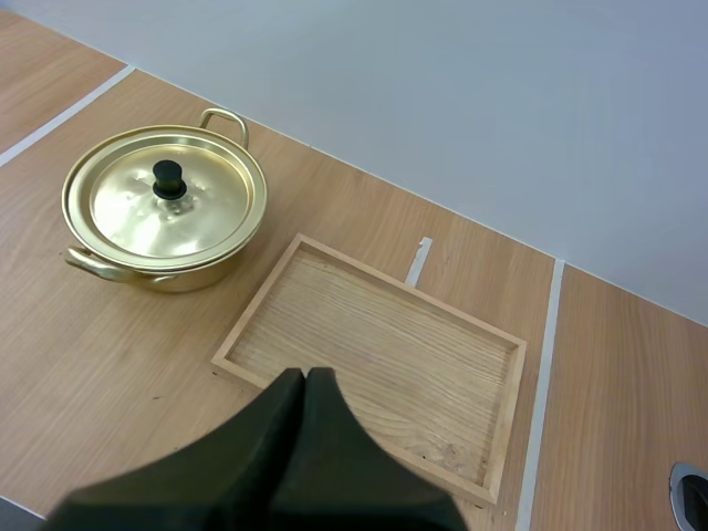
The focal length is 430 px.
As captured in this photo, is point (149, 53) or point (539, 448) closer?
point (539, 448)

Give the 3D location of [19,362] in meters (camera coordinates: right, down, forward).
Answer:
(-0.276, 0.076, 0.347)

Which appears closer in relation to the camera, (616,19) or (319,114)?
(616,19)

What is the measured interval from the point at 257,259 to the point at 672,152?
0.403 m

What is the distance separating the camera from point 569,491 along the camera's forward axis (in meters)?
0.383

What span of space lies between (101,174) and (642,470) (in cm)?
57.7

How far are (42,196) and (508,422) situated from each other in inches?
19.86

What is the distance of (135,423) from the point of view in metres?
0.342

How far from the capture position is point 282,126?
1.781 feet

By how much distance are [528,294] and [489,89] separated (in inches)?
9.11

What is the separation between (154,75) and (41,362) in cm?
39.3

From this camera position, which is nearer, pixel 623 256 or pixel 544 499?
pixel 544 499

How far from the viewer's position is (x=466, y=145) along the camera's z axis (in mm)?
458

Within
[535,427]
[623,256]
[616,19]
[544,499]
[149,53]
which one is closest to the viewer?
[616,19]

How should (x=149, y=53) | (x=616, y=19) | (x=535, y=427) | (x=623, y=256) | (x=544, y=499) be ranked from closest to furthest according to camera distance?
1. (x=616, y=19)
2. (x=544, y=499)
3. (x=535, y=427)
4. (x=623, y=256)
5. (x=149, y=53)

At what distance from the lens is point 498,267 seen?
0.507m

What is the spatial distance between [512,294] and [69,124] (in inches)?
21.48

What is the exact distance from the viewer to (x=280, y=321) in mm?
405

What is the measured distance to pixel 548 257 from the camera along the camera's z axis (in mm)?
531

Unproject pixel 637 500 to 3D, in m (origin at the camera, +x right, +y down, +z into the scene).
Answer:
(0.259, 0.213, 0.392)

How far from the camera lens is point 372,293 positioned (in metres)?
0.442

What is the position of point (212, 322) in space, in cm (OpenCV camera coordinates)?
(-13.4, 4.9, 40.0)

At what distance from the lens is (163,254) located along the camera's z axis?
0.347 m
